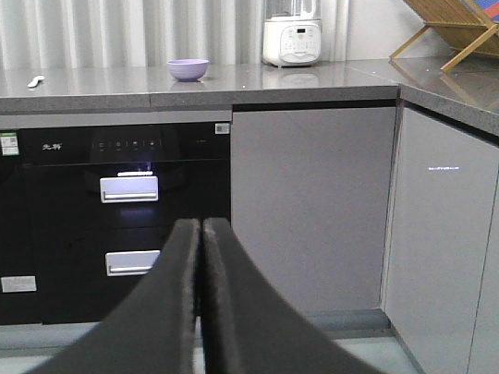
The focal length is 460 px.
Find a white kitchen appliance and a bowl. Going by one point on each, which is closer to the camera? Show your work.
White kitchen appliance: pixel (292, 31), depth ≈ 161.2 cm
Bowl: pixel (186, 69), depth ≈ 136.9 cm
Comparison: 136.9 < 161.2
Answer: bowl
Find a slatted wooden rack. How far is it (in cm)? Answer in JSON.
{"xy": [446, 9], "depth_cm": 149.9}
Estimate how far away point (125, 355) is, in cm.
6.2
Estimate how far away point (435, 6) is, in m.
1.553
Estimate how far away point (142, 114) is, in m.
1.252
